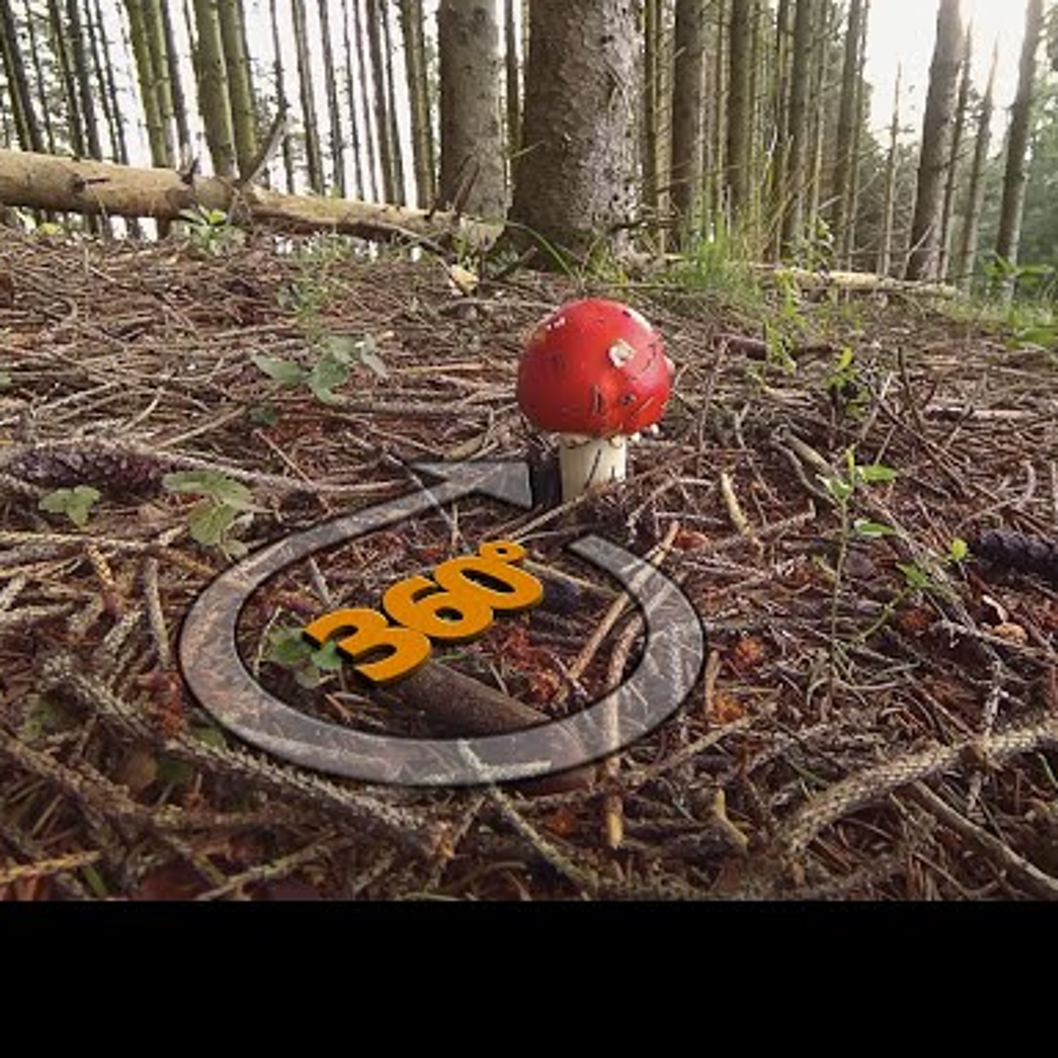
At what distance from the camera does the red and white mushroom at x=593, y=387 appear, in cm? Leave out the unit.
44.3
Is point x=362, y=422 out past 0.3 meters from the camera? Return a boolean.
true
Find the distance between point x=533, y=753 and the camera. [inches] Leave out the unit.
12.4
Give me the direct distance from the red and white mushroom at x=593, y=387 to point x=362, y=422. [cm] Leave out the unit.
17.5
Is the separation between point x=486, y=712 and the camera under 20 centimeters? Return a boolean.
false
